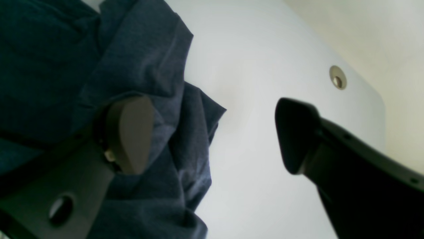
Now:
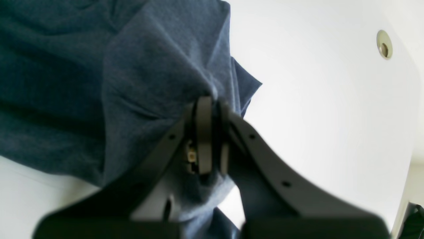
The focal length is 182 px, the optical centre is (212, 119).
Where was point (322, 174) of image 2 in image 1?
[292, 189]
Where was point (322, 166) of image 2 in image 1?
[292, 182]
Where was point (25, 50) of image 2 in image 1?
[25, 91]
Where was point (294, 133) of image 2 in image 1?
[263, 153]
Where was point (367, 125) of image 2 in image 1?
hidden
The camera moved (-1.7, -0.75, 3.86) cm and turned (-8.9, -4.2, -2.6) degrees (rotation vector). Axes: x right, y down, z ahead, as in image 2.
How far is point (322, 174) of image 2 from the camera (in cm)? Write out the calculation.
Same point in image 1: (292, 189)
Lens distortion: small
Corrected for the turn = (292, 189) rotated by (8.9, 4.2, 2.6) degrees = (302, 164)
Parallax in x = 302 − 322 = -20 px
Pixels from centre = 302 − 212 = 90 px
Depth = (focal length × move right − pixels from centre × move ahead) / parallax = (182 × (-1.7) − 90 × 3.86) / (-20) = (-309.4 − 347.4) / (-20) = -656.8 / (-20) = 32.8 cm
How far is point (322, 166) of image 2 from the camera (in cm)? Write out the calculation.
Same point in image 1: (292, 182)
Lens distortion: small
Corrected for the turn = (292, 182) rotated by (8.9, 4.2, 2.6) degrees = (302, 157)
Parallax in x = 302 − 322 = -20 px
Pixels from centre = 302 − 212 = 90 px
Depth = (focal length × move right − pixels from centre × move ahead) / parallax = (182 × (-1.7) − 90 × 3.86) / (-20) = (-309.4 − 347.4) / (-20) = -656.8 / (-20) = 32.8 cm
